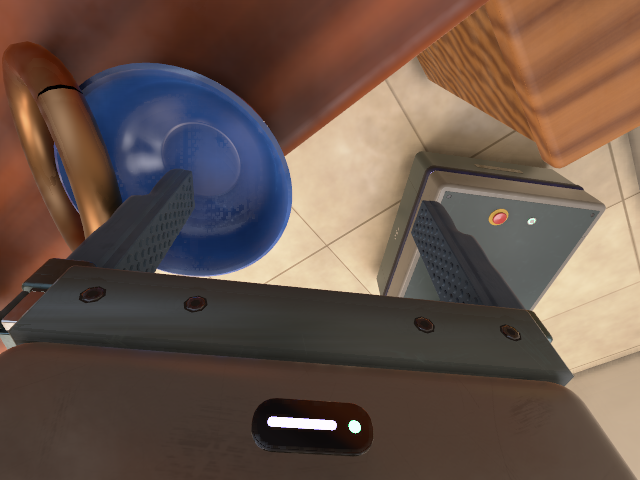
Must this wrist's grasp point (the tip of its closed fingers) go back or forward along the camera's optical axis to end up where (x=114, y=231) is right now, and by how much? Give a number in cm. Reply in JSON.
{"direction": "back", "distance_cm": 5.7}

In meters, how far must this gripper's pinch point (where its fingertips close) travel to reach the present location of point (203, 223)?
0.080

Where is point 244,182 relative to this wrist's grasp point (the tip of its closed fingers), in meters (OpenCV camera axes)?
(-0.039, -0.016, 0.033)

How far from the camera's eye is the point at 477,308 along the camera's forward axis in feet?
0.267

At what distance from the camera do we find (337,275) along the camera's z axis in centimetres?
127.6

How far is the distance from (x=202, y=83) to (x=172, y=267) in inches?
4.05

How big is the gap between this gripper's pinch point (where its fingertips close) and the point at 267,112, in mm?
61

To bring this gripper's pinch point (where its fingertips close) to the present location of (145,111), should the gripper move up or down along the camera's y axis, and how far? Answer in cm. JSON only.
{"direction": "up", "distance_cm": 4.8}

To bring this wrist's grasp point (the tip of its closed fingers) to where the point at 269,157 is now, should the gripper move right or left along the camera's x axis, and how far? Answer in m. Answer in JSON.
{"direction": "left", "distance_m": 0.022}

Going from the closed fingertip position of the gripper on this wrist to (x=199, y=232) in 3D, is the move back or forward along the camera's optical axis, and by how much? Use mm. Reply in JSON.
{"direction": "forward", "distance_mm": 42}

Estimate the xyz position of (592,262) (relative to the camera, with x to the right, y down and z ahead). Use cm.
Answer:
(103.9, 8.6, 125.2)

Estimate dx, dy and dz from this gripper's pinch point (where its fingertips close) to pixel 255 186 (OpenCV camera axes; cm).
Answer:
(-3.2, -1.3, 3.1)

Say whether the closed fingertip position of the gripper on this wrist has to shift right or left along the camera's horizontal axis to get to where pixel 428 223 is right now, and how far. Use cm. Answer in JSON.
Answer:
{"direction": "right", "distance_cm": 5.5}

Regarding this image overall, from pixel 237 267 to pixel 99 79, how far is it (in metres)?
0.105

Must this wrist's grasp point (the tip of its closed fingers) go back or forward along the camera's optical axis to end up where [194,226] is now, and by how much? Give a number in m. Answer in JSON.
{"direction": "forward", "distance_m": 0.042}

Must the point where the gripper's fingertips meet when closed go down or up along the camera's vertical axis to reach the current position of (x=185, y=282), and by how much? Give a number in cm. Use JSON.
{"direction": "down", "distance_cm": 2.8}

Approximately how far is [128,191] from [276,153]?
9.8 centimetres

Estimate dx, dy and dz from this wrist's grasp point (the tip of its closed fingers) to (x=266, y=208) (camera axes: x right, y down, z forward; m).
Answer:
(-0.026, 0.000, 0.029)

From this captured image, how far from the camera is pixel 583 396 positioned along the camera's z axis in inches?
62.14

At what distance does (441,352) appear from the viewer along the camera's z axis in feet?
0.224
